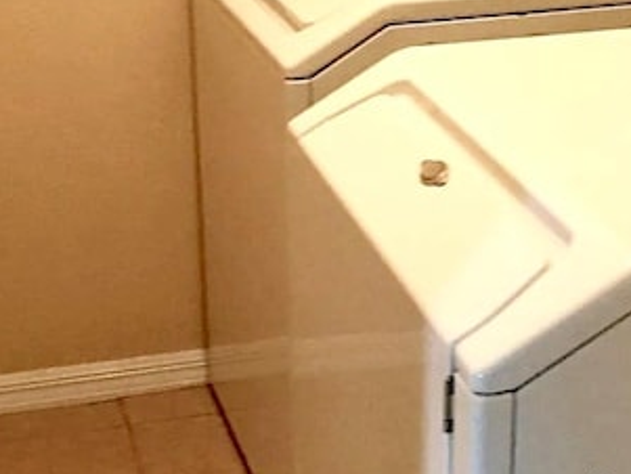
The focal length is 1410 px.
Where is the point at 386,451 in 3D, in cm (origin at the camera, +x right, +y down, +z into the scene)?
(7, 22, 147)

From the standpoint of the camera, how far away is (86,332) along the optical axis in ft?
9.33

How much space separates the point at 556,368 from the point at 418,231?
264 mm

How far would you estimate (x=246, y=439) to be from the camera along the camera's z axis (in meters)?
2.59

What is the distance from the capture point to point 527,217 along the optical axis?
53.8 inches

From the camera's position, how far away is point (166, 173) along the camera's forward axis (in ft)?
9.07

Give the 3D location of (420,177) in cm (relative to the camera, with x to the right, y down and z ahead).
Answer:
(11, -6, 151)

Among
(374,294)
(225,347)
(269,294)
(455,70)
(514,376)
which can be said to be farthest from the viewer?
(225,347)

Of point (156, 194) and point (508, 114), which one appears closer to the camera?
point (508, 114)

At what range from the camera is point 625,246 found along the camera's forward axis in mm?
1234

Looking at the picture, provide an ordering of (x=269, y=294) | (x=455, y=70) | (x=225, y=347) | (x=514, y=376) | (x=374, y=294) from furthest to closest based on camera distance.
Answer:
(x=225, y=347)
(x=269, y=294)
(x=455, y=70)
(x=374, y=294)
(x=514, y=376)

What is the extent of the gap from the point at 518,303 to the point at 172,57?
1.56 meters

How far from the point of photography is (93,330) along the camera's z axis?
284 cm

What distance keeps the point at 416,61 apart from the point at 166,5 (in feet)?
3.29

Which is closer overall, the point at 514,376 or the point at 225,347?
the point at 514,376

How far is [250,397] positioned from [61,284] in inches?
20.2

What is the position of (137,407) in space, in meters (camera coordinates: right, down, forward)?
(-0.36, 0.34, 2.84)

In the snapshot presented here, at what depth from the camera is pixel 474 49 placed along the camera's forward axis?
181cm

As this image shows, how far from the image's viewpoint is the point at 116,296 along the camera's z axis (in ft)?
9.29

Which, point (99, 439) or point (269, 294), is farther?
point (99, 439)

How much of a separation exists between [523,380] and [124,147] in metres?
1.64

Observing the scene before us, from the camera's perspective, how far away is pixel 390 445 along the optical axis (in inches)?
57.3

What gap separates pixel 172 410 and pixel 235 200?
1.88ft
